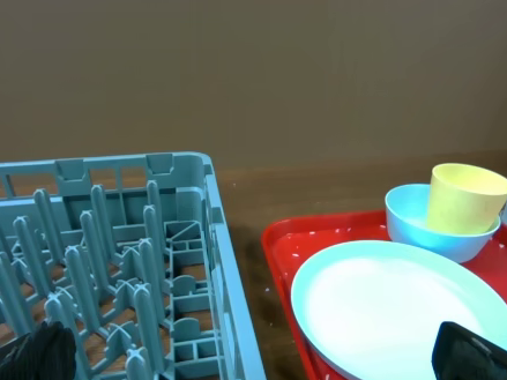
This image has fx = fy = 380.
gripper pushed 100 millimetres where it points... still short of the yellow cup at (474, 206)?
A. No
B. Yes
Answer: B.
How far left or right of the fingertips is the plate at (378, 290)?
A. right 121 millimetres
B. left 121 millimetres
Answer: A.
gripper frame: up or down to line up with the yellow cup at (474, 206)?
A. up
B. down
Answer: B.
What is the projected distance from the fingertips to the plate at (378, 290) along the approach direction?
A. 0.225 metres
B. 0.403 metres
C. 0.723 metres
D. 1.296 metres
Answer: A.
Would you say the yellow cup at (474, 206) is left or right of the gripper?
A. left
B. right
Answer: B.
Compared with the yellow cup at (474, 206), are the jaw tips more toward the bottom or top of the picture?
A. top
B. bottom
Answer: B.
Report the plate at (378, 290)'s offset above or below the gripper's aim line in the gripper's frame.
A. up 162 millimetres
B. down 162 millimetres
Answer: B.
